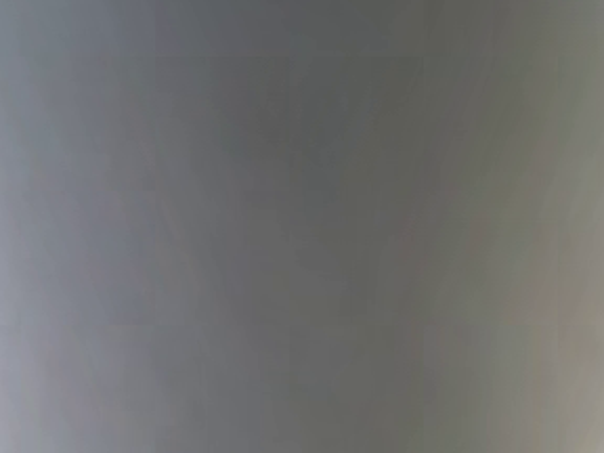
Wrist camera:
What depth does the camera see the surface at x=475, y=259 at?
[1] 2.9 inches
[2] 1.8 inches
2

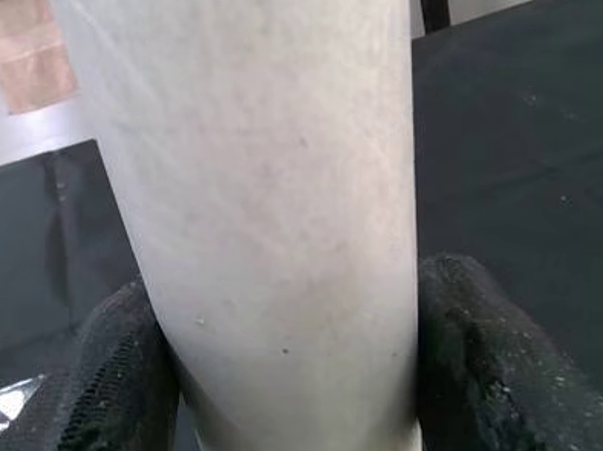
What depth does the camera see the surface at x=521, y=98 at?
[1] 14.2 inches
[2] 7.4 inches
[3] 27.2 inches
1

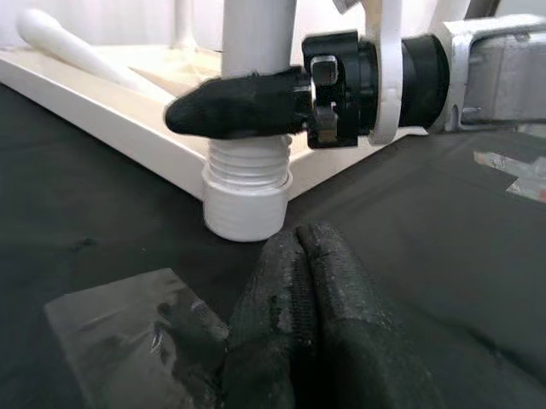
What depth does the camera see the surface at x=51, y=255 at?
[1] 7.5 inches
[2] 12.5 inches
1

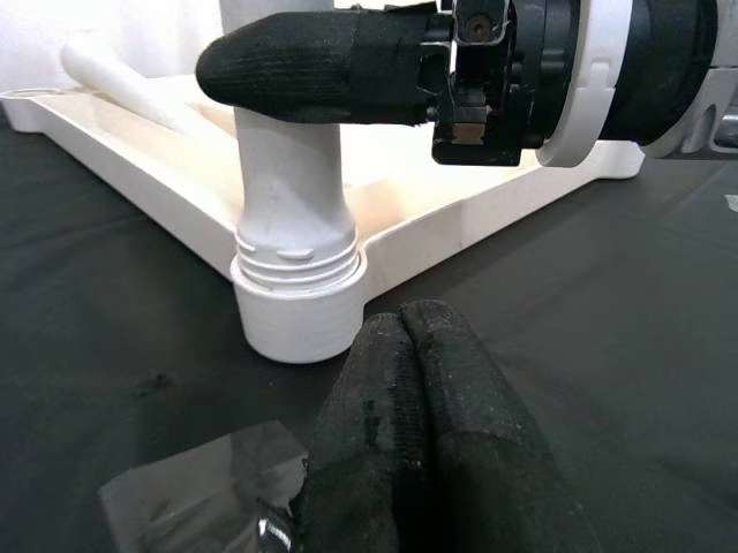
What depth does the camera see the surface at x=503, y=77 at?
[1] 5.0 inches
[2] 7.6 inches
1

